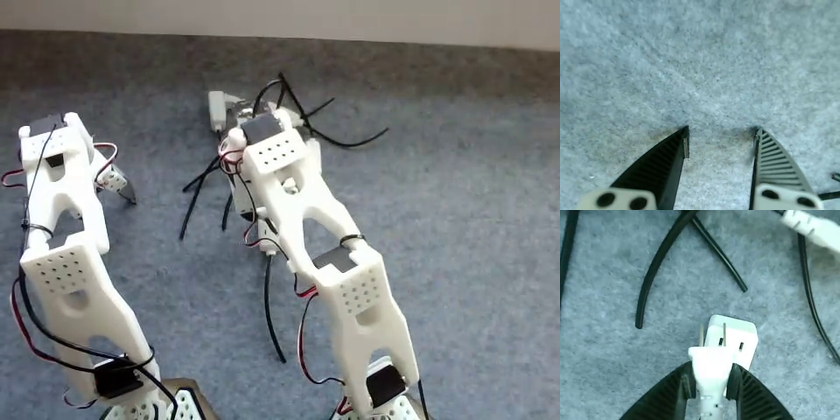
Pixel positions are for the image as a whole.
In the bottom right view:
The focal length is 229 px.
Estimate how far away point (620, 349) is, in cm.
15.1
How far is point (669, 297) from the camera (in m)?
0.13
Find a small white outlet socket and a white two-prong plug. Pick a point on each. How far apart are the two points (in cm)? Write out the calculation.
Small white outlet socket: pixel (736, 335), depth: about 12.9 cm
White two-prong plug: pixel (709, 359), depth: about 12.0 cm
Gap across the image: about 1.9 cm
Depth gap = 12.9 - 12.0 = 0.9 cm
Total distance = sqrt(gap across the image^2 + depth gap^2) = sqrt(1.9^2 + 0.9^2) = 2.1 cm
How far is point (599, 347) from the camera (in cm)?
15.1
